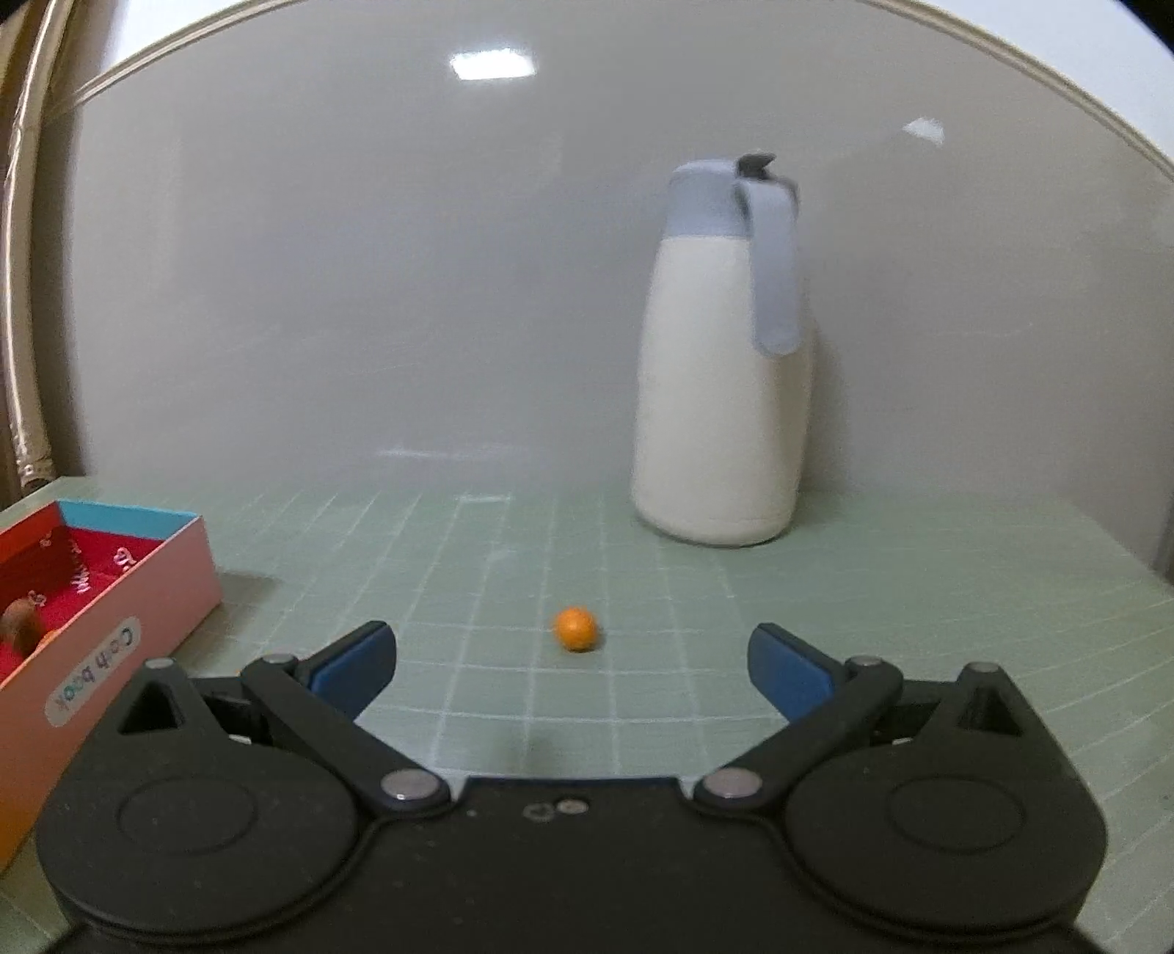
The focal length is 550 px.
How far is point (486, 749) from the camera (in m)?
0.205
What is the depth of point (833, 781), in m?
0.053
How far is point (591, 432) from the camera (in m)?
0.488
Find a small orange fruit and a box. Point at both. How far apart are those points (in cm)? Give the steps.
Small orange fruit: at (574, 630), depth: about 26.3 cm
Box: at (111, 624), depth: about 18.3 cm
Offset across the image: about 21.8 cm
Depth offset = 26.3 - 18.3 = 8.0 cm
Total distance = sqrt(offset across the image^2 + depth offset^2) = sqrt(21.8^2 + 8.0^2) = 23.2 cm
